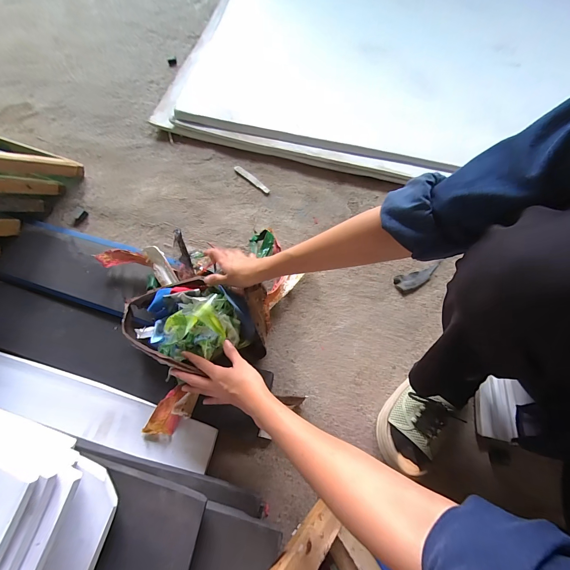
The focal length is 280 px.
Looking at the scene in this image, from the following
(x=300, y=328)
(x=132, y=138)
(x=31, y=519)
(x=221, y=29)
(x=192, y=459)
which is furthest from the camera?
(x=221, y=29)

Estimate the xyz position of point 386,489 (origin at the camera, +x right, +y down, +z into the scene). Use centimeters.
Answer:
(8.4, 17.0, 23.0)

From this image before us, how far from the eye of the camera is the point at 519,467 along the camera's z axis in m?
0.460

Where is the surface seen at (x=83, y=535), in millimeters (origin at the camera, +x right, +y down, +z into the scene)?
(-250, 310, 345)

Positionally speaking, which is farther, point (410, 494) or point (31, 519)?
point (31, 519)

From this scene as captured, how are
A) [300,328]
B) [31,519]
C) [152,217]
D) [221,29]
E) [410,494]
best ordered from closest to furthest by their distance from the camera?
[410,494]
[31,519]
[300,328]
[152,217]
[221,29]

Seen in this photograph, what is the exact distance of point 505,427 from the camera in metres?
0.473

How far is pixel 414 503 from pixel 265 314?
13.67 inches

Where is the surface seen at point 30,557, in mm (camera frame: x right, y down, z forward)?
(-253, 270, 276)

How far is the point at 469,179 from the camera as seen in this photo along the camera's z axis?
0.242m

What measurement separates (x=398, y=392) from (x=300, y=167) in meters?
0.550

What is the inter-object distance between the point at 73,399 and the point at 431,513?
0.577 metres

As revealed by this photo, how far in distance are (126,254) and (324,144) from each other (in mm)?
519

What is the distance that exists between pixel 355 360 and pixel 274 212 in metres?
0.382

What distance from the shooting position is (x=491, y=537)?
0.167m

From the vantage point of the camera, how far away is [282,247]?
644 mm

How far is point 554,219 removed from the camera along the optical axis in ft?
0.680

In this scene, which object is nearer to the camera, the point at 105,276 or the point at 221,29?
the point at 105,276

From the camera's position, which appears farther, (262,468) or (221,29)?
(221,29)

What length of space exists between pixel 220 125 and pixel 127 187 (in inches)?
11.22

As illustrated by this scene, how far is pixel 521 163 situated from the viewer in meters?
0.210

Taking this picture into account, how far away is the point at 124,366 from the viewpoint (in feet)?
1.766

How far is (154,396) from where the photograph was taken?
0.514 meters
